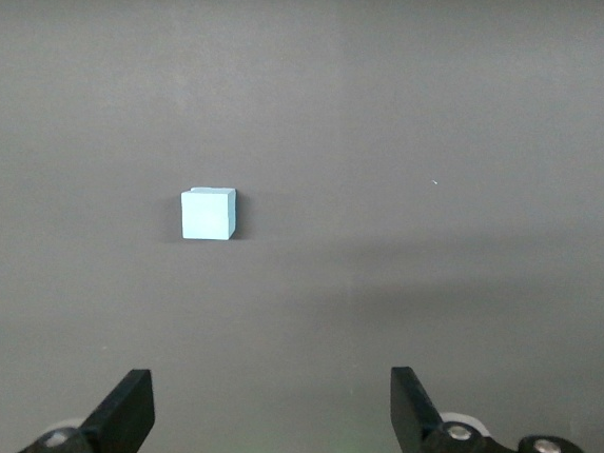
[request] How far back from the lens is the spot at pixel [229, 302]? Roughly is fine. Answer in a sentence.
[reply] From where the picture was taken, the spot at pixel [229, 302] is about 60 cm away.
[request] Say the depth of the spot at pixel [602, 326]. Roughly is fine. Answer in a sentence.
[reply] Measured from the camera, the spot at pixel [602, 326] is 61 cm away.
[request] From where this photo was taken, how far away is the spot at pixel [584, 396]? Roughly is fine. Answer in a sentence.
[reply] The camera sees the spot at pixel [584, 396] at a depth of 64 cm.
